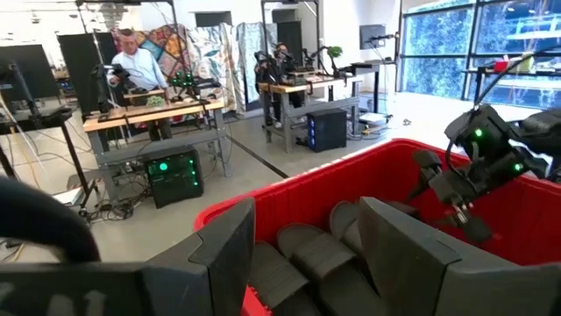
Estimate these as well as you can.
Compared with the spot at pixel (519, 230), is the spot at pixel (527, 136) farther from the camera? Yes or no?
no
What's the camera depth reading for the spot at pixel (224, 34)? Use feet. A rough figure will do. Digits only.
15
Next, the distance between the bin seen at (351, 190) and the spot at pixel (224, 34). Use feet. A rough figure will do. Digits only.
15
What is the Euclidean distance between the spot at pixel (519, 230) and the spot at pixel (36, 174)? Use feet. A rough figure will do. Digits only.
14
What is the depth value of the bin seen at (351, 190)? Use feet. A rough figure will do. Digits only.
2
